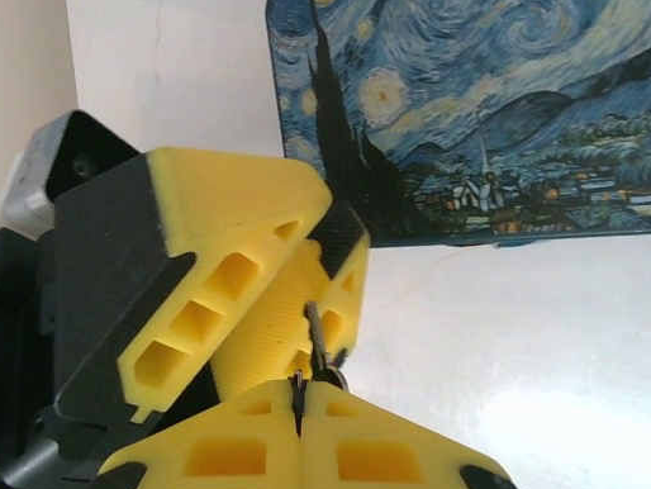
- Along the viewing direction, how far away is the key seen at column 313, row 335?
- approx. 12.1 cm
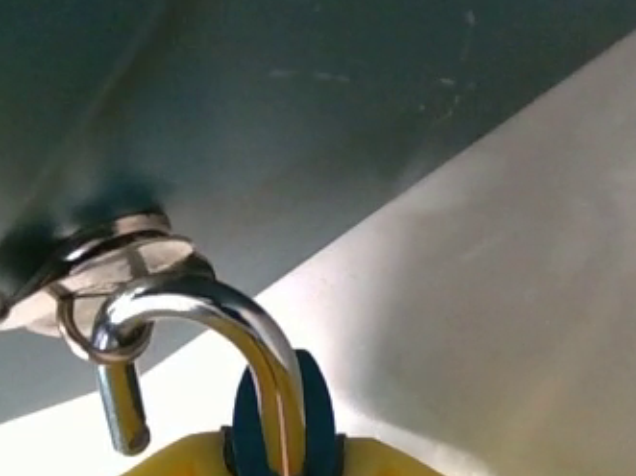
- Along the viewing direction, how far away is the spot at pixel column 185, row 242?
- approx. 8.0 cm
